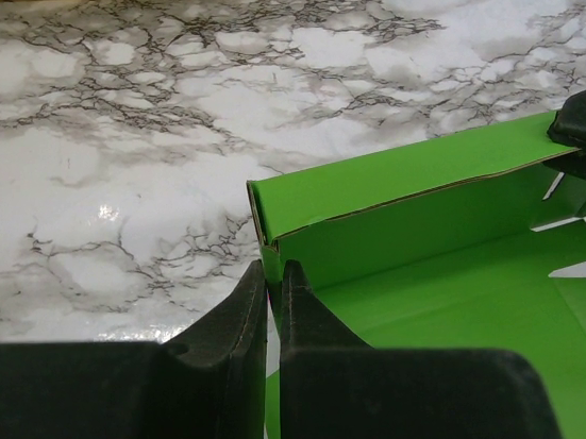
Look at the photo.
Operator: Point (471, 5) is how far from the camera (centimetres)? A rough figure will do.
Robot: About 35cm.
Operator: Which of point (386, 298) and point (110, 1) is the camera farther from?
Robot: Point (110, 1).
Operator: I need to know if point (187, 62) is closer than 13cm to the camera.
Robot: No.
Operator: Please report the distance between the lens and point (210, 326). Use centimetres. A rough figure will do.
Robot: About 9cm.
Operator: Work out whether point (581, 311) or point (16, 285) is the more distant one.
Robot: Point (16, 285).
